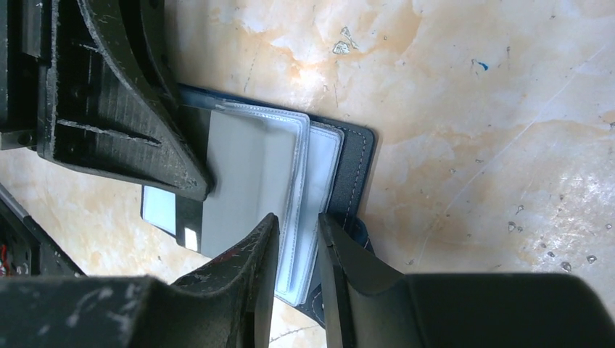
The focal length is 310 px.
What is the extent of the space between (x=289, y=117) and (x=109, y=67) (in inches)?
3.49

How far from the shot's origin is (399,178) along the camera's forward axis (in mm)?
135

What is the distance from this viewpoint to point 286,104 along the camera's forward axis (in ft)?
0.53

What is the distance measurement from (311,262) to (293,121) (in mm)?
71

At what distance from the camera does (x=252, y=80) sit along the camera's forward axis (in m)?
0.17

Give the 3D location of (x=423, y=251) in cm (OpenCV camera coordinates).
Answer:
(5.0, 3.3, 13.4)

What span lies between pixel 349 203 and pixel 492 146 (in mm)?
63

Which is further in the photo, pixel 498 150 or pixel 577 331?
pixel 498 150

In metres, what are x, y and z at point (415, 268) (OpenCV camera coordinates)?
(0.047, 0.041, 0.137)

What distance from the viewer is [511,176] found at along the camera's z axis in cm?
11.4

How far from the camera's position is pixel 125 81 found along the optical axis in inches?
5.64

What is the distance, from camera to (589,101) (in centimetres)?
10.0

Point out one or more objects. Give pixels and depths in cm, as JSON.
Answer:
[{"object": "grey card", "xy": [239, 188], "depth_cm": 16.9}]

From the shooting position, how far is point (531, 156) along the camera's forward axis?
0.361ft

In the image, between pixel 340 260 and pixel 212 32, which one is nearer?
pixel 340 260

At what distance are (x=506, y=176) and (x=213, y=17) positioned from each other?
16.8 centimetres

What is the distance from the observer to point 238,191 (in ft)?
0.56

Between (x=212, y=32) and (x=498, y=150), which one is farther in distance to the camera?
(x=212, y=32)
